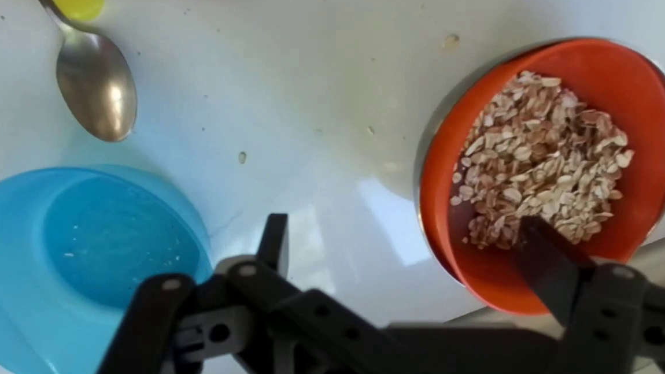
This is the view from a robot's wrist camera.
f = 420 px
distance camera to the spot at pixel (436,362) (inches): 3.2
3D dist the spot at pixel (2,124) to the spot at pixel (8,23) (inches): 1.9
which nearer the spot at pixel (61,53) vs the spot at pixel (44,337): spot at pixel (61,53)
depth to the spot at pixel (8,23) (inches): 7.6
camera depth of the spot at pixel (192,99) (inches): 8.4
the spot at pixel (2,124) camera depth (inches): 8.2
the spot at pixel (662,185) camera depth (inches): 8.1
